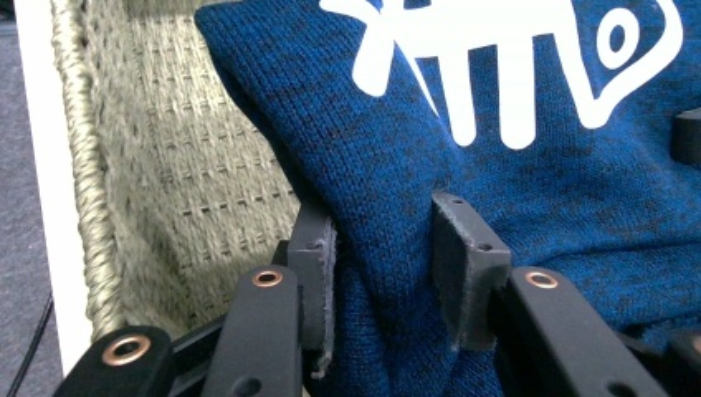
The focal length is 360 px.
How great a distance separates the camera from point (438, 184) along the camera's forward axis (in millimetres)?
104

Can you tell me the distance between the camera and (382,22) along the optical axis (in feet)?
0.312

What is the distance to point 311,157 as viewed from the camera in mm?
84

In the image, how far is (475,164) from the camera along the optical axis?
0.412 feet

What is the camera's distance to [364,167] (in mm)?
84

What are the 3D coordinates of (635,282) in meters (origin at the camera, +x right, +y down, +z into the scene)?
(0.104, 0.030, 0.129)

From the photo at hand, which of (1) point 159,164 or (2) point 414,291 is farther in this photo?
(1) point 159,164

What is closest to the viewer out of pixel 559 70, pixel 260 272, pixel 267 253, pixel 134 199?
pixel 260 272

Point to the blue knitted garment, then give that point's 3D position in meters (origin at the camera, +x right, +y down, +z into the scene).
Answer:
[515,205], at (0.060, 0.003, 0.130)

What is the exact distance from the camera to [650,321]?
13.3 cm

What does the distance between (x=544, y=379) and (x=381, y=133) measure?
0.194 feet

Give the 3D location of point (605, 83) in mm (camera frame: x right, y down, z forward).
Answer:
(110, -50, 154)

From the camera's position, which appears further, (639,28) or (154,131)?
(154,131)

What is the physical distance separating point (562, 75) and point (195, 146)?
20.5 cm

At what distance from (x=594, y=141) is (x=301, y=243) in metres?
0.129

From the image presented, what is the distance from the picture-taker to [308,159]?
3.31 inches

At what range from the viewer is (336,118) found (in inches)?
3.28

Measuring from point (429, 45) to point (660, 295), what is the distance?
123 mm
